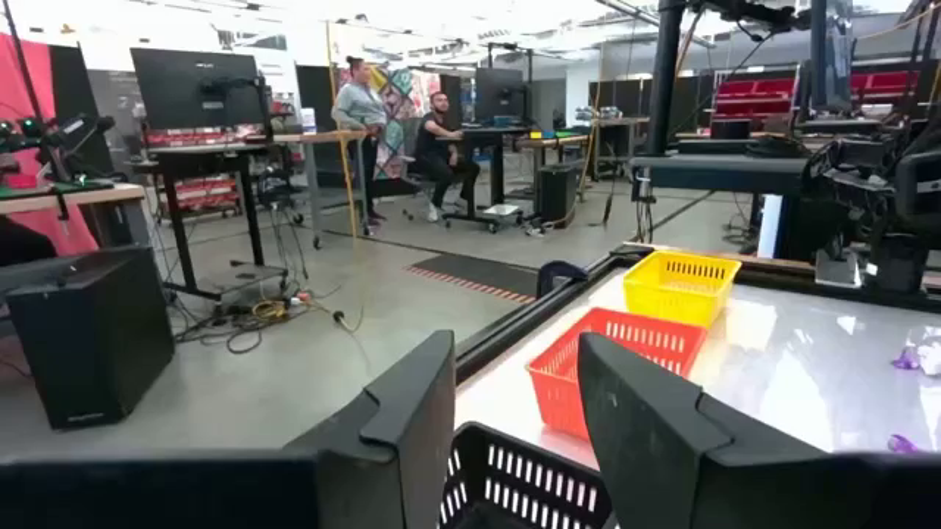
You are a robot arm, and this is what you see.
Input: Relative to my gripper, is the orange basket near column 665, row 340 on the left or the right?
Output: right
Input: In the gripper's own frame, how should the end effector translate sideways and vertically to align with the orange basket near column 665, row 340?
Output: right 0.170 m, down 0.162 m
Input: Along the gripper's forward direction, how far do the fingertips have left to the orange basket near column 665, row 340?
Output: 0.306 m
